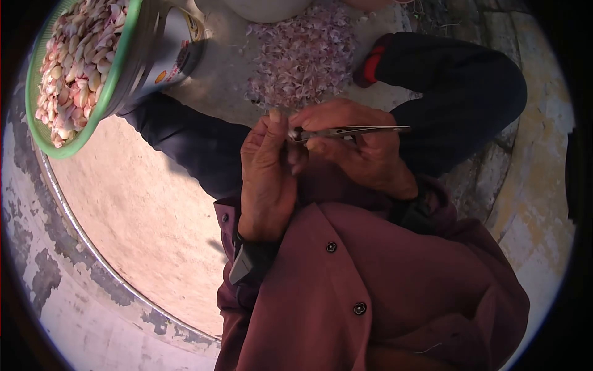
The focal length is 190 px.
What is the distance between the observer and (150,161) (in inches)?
24.32

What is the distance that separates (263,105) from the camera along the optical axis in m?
0.56

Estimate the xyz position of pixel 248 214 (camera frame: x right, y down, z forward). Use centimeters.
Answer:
(-4.8, 4.1, 20.2)

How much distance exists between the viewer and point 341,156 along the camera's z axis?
17.0cm

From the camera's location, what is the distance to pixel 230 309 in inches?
9.53

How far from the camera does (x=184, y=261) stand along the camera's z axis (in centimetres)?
95.6

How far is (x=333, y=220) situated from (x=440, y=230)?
166 mm

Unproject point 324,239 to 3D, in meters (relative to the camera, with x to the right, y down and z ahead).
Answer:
(0.038, 0.072, 0.206)

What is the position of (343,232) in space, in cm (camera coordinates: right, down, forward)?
(5.8, 6.3, 20.0)

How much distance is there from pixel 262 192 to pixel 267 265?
10.4 cm

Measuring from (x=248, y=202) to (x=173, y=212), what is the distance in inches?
30.46

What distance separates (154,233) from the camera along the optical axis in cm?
83.1

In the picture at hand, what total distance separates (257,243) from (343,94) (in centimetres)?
52.8

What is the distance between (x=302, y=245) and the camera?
0.21 m

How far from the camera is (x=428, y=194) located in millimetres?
219

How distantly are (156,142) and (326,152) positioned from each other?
1.304ft

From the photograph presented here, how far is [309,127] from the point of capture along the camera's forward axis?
161mm
